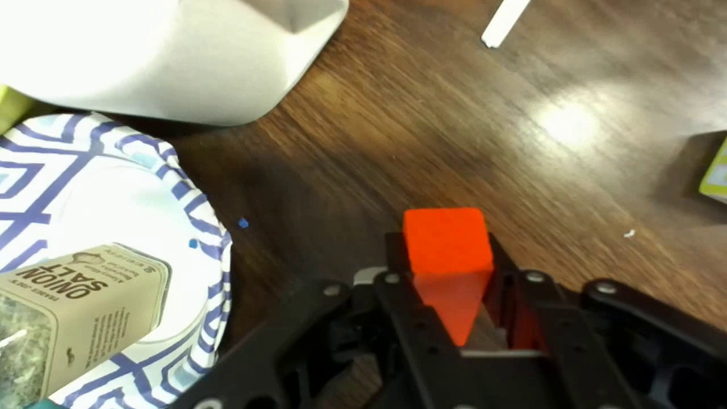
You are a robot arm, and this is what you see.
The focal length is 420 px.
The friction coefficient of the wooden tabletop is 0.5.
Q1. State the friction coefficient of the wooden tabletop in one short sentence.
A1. The friction coefficient of the wooden tabletop is 0.5.

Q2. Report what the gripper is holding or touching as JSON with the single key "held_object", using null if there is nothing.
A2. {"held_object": "red block"}

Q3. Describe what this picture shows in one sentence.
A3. A black gripper holds a red block over a dark wooden table, with a white container and a blue-and-white patterned dish holding a container of onion salt nearby.

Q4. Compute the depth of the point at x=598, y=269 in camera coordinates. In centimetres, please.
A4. 19.0 centimetres from the camera.

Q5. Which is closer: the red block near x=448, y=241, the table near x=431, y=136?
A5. The nearer one is the red block.

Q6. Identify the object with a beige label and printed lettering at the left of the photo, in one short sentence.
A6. It is a container of onion salt.

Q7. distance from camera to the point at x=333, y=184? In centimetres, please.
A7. The depth is 21.0 centimetres.

